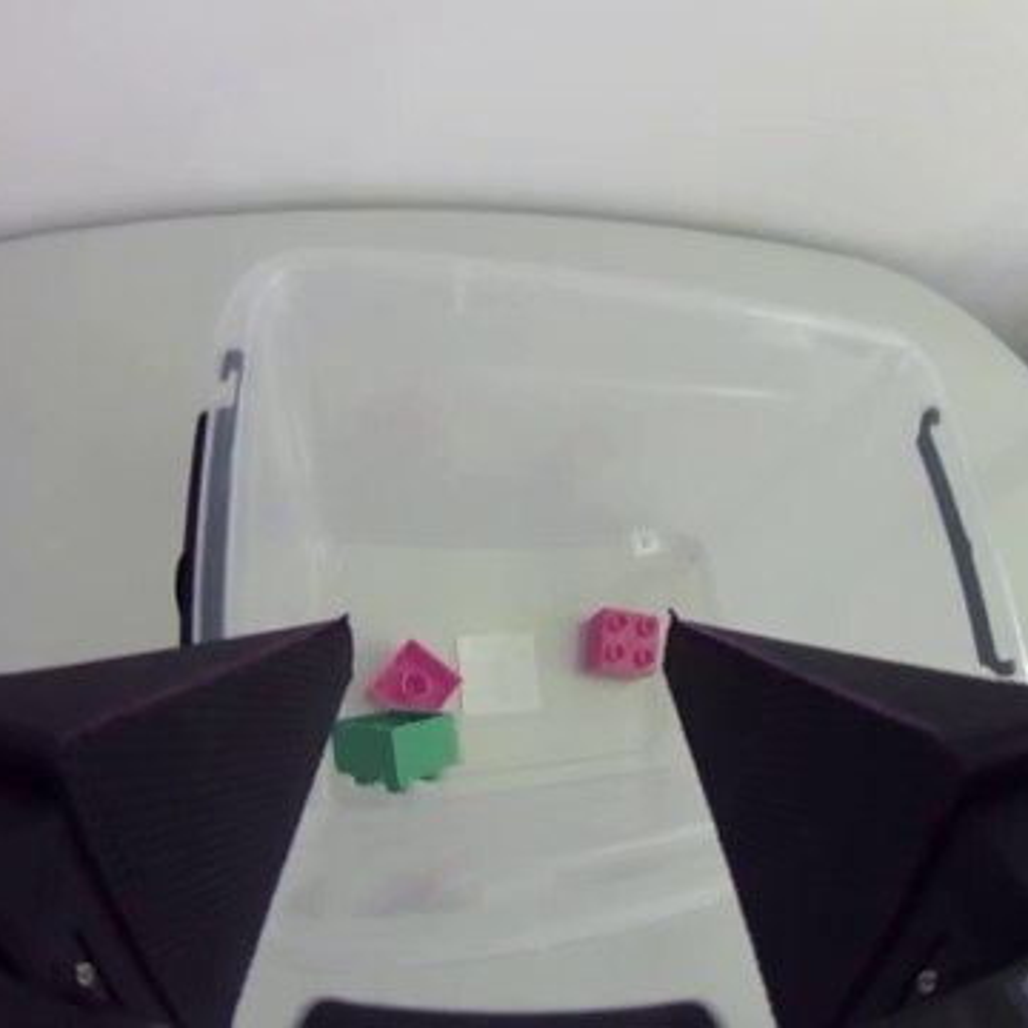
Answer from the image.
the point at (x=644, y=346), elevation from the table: 15.6 centimeters.
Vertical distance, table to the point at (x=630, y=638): 1.9 centimeters.
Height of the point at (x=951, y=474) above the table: 16.7 centimeters.
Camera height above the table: 32.1 centimeters.
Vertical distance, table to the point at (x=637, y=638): 1.9 centimeters.
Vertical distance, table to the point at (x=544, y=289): 17.5 centimeters.
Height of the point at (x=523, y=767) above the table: 0.0 centimeters.
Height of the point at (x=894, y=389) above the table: 16.4 centimeters.
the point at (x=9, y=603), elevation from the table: 0.0 centimeters.
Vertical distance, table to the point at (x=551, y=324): 16.2 centimeters.
